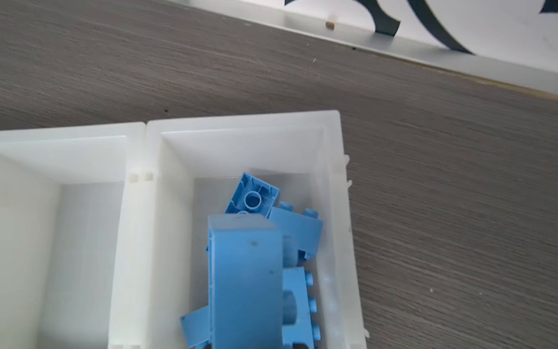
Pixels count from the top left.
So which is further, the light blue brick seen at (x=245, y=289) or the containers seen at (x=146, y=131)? Between the light blue brick seen at (x=245, y=289) and the containers seen at (x=146, y=131), the one lying at greater depth is the containers.
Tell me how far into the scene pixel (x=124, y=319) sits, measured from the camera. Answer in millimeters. Pixel (x=124, y=319) sits 144 millimetres from the camera.
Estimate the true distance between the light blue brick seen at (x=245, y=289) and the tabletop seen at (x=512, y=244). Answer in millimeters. The Euclidean distance from the light blue brick seen at (x=245, y=289) to the tabletop seen at (x=512, y=244) measures 248 millimetres.
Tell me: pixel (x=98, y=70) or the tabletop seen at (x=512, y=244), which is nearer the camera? Between pixel (x=98, y=70) and the tabletop seen at (x=512, y=244), the one closer to the camera is the tabletop seen at (x=512, y=244).
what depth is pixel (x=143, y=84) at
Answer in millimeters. The distance from the camera to pixel (x=143, y=84) is 288 millimetres.
